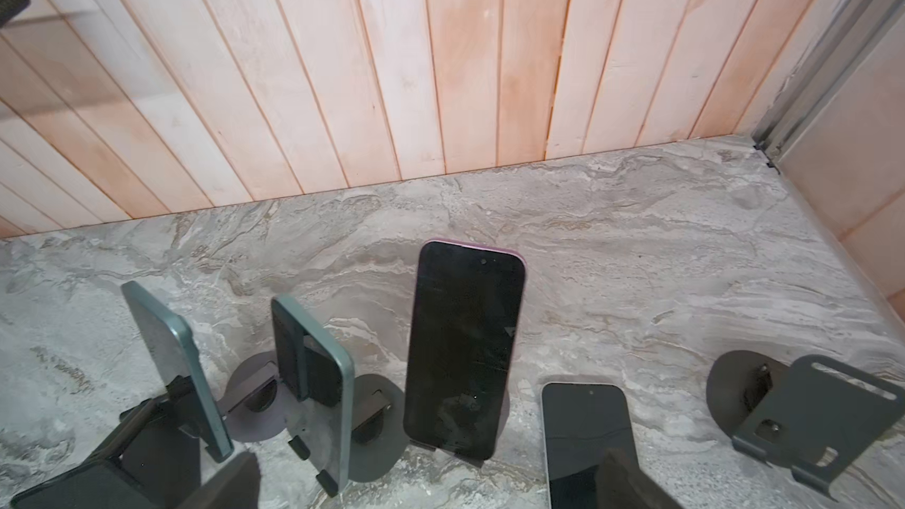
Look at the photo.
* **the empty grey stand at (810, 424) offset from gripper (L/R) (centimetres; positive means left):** -26.2
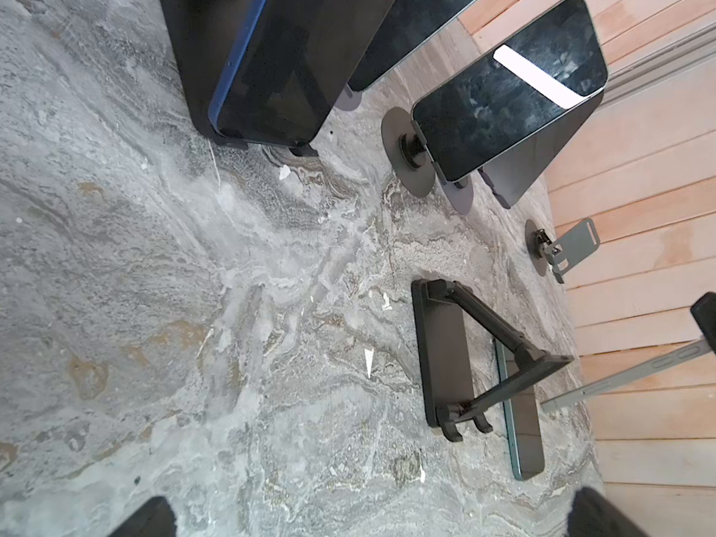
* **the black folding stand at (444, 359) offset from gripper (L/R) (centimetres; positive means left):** -6.5
